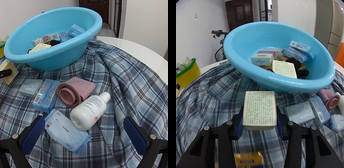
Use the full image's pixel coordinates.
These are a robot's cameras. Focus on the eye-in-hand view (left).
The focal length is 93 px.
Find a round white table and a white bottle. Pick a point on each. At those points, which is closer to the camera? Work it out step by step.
Round white table: pixel (136, 47), depth ≈ 35.7 cm
White bottle: pixel (91, 109), depth ≈ 13.1 cm
Compare the depths: 13.1 < 35.7
Answer: white bottle
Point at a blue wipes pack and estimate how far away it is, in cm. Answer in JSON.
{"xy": [64, 130], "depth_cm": 14.4}
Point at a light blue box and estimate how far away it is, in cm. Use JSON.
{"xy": [46, 95], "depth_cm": 18.7}
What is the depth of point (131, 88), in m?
0.191
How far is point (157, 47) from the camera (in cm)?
114.8
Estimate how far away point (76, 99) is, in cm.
17.6
